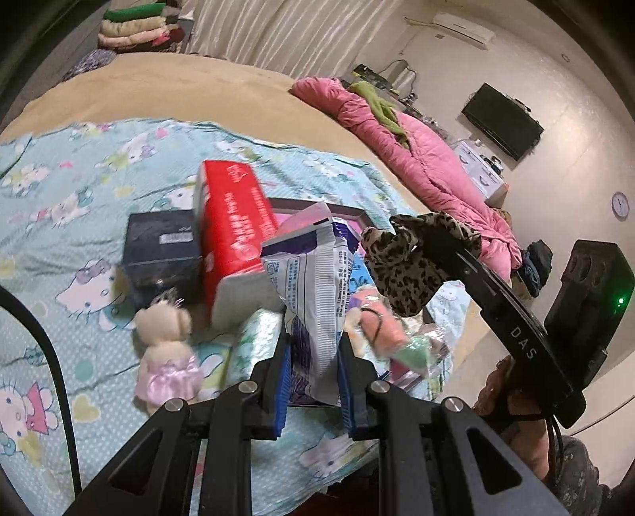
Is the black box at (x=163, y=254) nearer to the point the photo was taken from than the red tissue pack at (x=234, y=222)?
yes
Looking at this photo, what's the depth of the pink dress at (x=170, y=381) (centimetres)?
15.2 centimetres from the camera.
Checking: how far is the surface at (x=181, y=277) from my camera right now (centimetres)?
It's 19.6 centimetres away.
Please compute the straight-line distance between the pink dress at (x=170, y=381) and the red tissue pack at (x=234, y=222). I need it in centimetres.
Around 14.4 centimetres.
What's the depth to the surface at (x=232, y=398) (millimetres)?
About 71 millimetres.
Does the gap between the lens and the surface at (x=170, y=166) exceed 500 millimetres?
no
